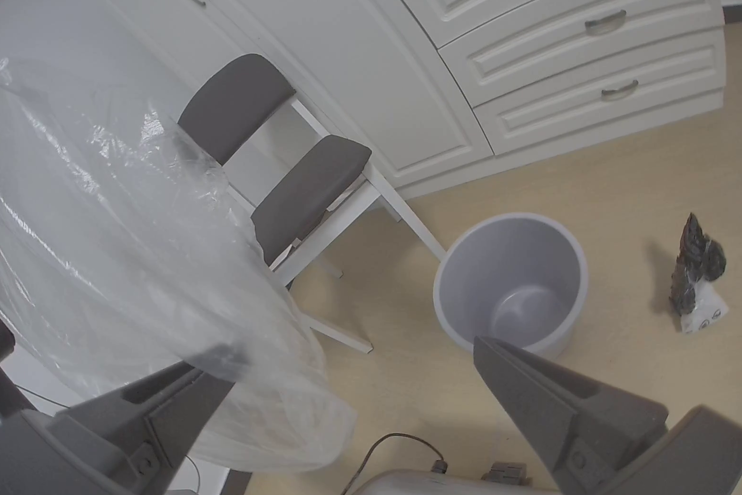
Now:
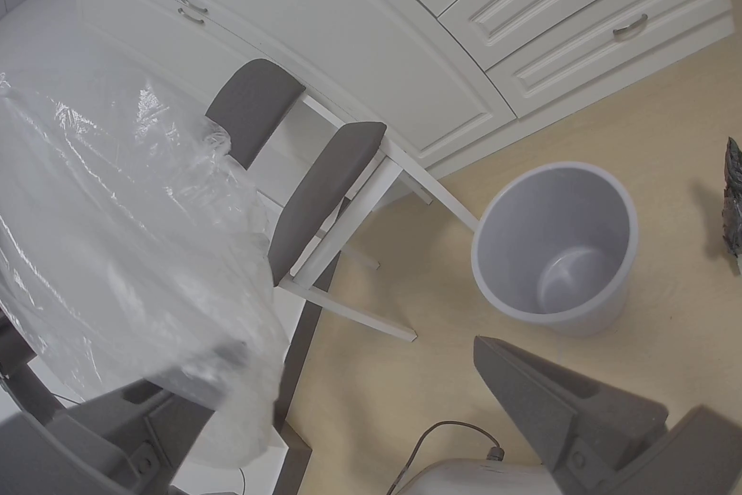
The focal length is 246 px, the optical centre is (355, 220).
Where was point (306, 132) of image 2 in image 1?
[288, 132]
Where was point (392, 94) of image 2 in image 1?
[379, 113]
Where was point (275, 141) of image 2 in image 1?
[256, 138]
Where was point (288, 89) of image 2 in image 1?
[279, 90]
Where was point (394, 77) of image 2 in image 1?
[384, 98]
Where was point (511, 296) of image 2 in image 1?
[465, 326]
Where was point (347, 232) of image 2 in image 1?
[320, 246]
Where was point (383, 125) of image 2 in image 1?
[368, 150]
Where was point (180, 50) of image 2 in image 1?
[176, 28]
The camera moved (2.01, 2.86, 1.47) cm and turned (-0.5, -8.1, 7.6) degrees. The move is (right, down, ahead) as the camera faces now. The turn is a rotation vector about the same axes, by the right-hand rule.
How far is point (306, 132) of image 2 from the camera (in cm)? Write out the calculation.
Match in image 1: (288, 132)
Lens distortion: small
Without the rotation = (288, 132) rotated by (0.5, 8.1, -7.6) degrees = (313, 139)
Parallax in x = 313 - 306 = 7 px, too small to triangulate
Depth by eye ≈ 89.9 cm
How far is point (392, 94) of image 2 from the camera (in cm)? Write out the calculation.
Match in image 1: (379, 113)
Lens distortion: too large to triangulate
Depth by eye ≈ 67.7 cm
